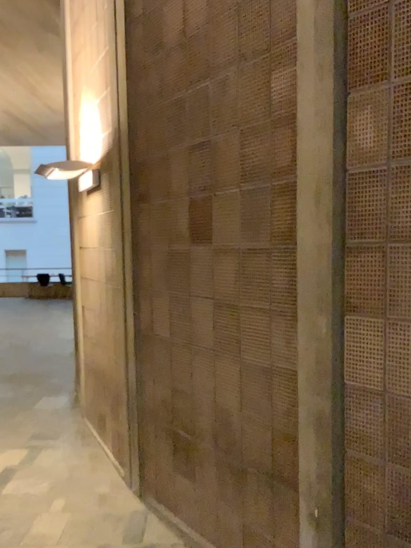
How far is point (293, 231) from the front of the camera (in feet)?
8.77

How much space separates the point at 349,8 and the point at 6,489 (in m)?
3.46

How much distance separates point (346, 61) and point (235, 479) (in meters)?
1.87

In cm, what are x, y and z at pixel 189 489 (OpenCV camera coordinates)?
(-8, 114, 364)

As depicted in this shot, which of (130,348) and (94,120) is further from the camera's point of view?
(94,120)

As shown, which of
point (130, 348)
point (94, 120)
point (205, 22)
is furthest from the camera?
point (94, 120)

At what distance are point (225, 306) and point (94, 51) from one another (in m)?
2.29

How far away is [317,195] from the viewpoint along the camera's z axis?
2.56 metres

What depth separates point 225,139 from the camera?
3.18 m

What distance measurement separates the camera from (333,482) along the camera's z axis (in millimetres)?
2559

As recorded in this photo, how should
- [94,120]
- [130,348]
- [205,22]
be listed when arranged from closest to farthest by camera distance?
[205,22], [130,348], [94,120]

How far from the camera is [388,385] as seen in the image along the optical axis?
234 cm

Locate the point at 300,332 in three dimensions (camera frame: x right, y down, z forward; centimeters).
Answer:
(36, 22, 264)

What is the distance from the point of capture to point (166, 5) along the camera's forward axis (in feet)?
12.0

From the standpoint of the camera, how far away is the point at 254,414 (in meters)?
3.03

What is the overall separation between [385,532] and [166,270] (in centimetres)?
189

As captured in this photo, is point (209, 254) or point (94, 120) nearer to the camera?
point (209, 254)

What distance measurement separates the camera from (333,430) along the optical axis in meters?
2.55

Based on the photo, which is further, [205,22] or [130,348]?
[130,348]

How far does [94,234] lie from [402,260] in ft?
9.95

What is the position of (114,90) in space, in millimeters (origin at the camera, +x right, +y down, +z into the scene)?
(-564, -1130, 4421)

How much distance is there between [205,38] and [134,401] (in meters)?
2.17

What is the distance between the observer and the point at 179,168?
3.61 meters
